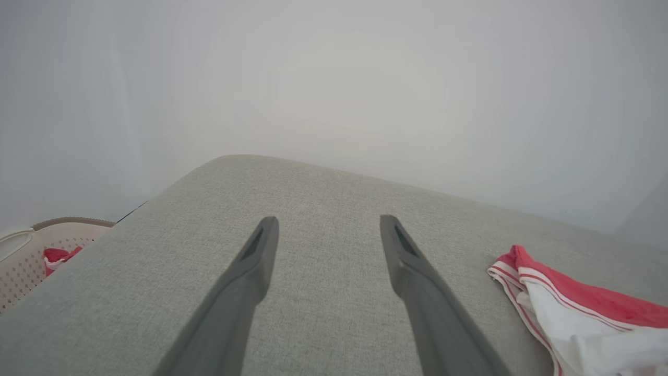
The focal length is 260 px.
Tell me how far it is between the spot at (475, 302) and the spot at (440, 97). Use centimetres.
Approximately 43.8 cm

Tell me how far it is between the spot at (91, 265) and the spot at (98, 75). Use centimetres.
Approximately 58.2 cm

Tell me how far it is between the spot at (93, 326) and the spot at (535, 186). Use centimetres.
Approximately 82.6 cm

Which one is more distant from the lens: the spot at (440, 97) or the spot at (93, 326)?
The spot at (440, 97)

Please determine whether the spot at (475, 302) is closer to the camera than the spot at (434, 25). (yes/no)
Yes

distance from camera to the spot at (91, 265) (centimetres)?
Approximately 22.6 cm

